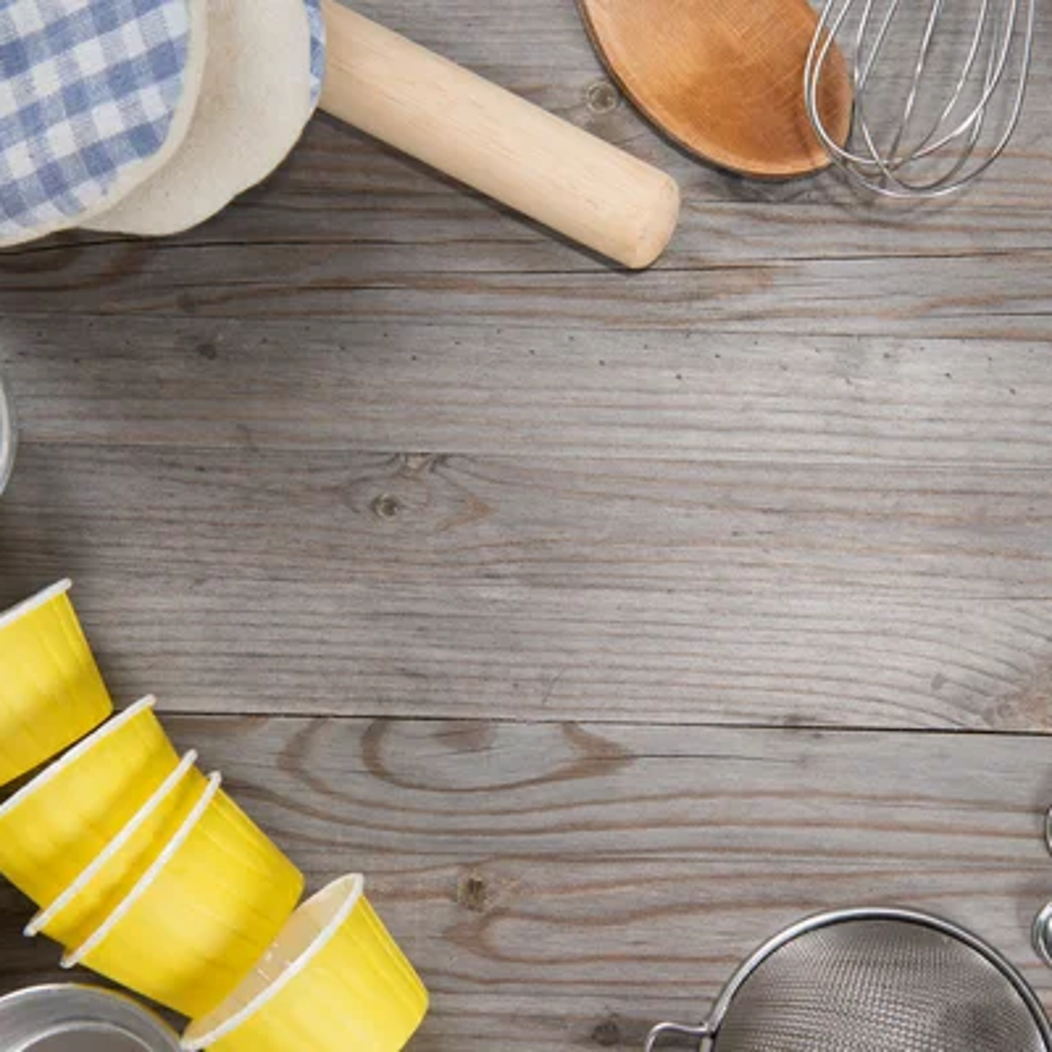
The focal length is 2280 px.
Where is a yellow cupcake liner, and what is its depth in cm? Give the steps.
Pixel: (198, 911)
Opposite edges: (130, 987), (264, 835)
Size in pixels = √((264 − 130)² + (987 − 835)²) = 203 px
Actual size ≈ 4.6 cm
Distance from the camera = focal length × actual size ÷ size in pixels = 2280 × 4.6 ÷ 203 = 51.7 cm
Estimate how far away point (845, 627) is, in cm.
56.1
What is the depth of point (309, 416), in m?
0.562
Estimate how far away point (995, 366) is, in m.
0.562
